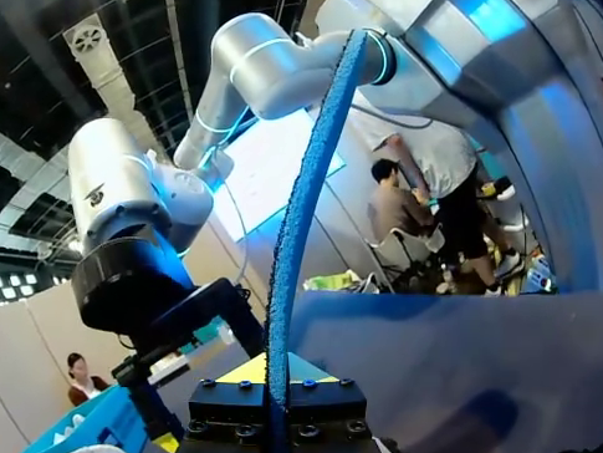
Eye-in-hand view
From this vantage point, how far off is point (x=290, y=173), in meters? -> 1.878 meters.
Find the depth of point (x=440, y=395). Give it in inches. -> 7.5 inches.
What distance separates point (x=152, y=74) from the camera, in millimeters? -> 3569 millimeters.
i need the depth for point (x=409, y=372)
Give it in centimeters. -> 25.6 centimeters.
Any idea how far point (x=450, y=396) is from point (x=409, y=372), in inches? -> 3.0 inches.
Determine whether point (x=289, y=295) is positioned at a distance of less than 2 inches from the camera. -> No.
